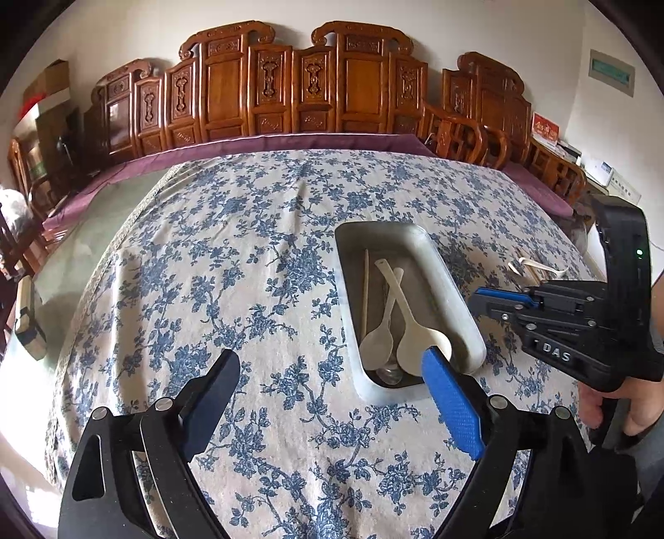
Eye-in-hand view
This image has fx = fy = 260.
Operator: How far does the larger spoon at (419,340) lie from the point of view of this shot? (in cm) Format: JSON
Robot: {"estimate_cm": 24.1}
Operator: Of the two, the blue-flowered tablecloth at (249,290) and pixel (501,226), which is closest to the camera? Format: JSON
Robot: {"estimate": "blue-flowered tablecloth at (249,290)"}
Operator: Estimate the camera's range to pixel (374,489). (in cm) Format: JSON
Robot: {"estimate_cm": 16.4}
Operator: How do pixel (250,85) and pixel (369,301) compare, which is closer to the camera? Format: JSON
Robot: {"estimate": "pixel (369,301)"}
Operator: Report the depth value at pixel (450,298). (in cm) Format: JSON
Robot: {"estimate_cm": 26.3}
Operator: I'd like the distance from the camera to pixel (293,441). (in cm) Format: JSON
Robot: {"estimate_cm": 19.3}
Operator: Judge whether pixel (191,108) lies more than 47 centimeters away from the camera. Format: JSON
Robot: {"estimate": true}
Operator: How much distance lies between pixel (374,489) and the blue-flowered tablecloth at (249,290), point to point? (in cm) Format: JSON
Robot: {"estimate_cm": 25.8}
